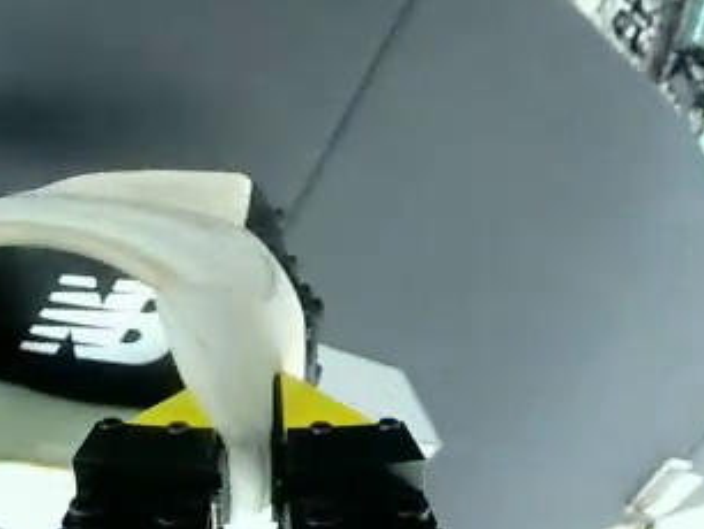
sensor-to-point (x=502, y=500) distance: 0.67 m.
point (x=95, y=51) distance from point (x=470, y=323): 0.40 m.
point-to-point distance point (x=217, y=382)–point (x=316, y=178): 0.28 m.
